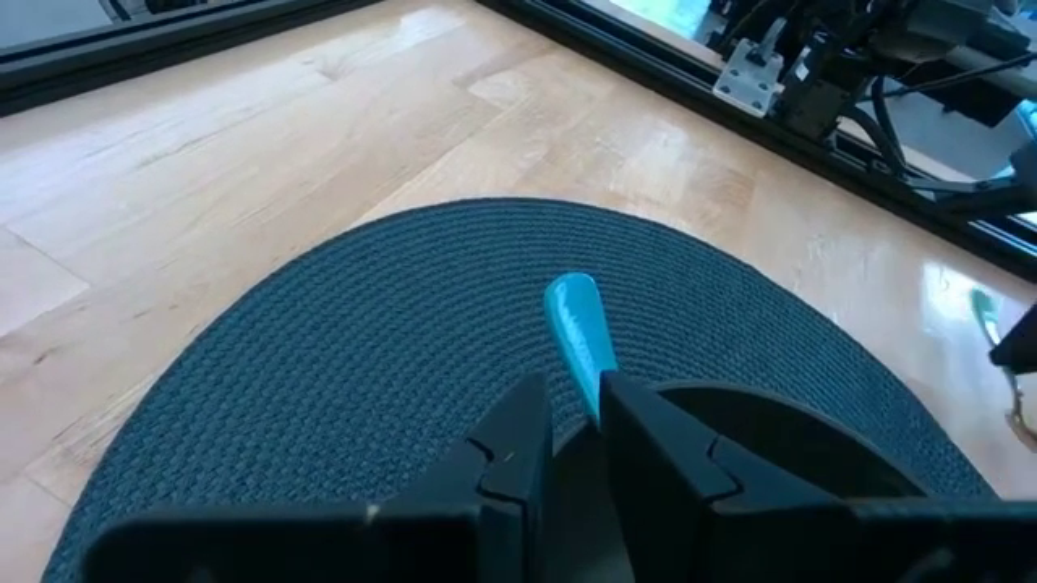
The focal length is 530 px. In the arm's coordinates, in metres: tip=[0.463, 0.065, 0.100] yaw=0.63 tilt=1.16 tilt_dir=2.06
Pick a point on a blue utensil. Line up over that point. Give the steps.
Blue utensil: at (574, 306)
Going straight down, the gripper lands at: (467, 548)
Gap right in the image ≈ 0.002 m
Gap up in the image ≈ 0.025 m
Image right, in the arm's axes = (cos(yaw), sin(yaw)) = (cos(0.63), sin(0.63)) = (0.808, 0.589)
Image up, in the arm's axes = (-sin(yaw), cos(yaw)) = (-0.589, 0.808)
Move = gap right × image right + gap up × image up = 0.002 × (0.808, 0.589) + 0.025 × (-0.589, 0.808) = (-0.013, 0.021) m
Target = tip + move = (0.463, 0.065) + (-0.013, 0.021) = (0.450, 0.086) m
Distance to move = √((-0.013)² + 0.021²) = 0.025 m
Lined up before the move (within 0.02 m)? 0.025 ≥ 0.02, so no
